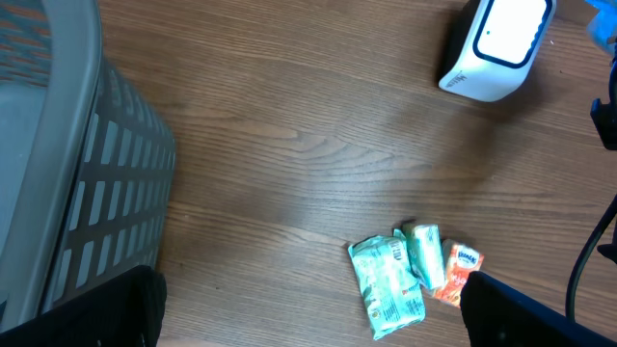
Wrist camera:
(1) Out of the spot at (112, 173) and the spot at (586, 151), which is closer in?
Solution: the spot at (112, 173)
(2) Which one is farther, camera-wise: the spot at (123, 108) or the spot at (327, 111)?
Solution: the spot at (327, 111)
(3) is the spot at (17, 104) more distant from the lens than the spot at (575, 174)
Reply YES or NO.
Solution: NO
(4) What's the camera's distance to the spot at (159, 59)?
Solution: ~15 inches
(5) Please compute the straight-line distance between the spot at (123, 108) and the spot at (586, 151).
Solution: ~23 inches
